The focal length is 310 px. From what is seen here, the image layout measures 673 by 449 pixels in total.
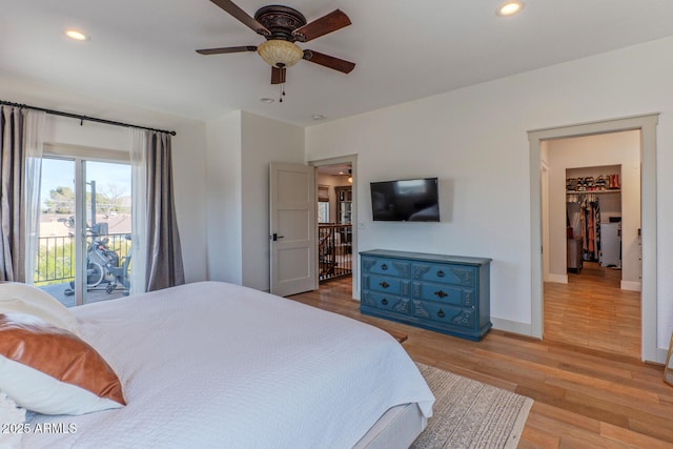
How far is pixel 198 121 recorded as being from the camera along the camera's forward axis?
4777 millimetres

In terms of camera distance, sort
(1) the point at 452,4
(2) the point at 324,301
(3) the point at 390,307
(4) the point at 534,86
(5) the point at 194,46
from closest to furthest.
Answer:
(1) the point at 452,4, (5) the point at 194,46, (4) the point at 534,86, (3) the point at 390,307, (2) the point at 324,301

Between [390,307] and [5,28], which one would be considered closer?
[5,28]

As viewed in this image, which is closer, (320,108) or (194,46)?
(194,46)

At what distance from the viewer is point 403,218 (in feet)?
13.1

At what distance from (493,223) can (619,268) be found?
5332 millimetres

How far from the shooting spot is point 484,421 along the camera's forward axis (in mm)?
1973

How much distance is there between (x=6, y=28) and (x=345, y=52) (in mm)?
2584

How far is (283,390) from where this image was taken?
3.67 ft

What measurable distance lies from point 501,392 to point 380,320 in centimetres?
171

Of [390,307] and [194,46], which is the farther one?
[390,307]

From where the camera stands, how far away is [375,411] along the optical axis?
141 cm

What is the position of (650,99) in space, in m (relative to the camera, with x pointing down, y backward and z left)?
(-1.06, -2.66, -2.66)

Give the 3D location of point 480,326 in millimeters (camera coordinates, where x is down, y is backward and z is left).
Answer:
(1046, -3227, -1472)

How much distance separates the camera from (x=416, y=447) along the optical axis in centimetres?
176

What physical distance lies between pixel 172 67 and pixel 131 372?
2.87 meters

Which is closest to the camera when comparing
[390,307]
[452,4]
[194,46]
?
[452,4]

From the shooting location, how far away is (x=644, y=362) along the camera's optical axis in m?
2.71

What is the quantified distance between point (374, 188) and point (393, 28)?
2.10m

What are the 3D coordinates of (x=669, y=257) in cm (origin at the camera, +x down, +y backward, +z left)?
(27, -262, -277)

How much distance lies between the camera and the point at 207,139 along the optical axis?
488 centimetres

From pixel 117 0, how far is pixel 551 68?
3.69 metres

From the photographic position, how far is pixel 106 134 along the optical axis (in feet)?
12.8
